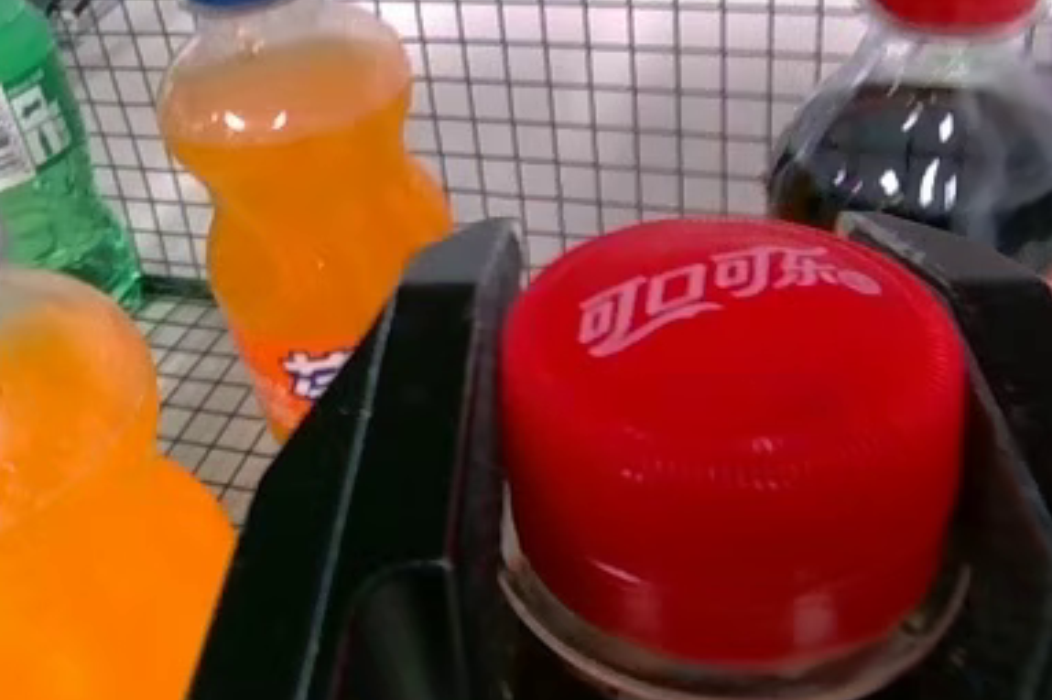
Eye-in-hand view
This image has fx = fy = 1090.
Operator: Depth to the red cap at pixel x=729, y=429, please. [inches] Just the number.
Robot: 2.6
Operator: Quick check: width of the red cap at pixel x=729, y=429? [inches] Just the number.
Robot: 1.1
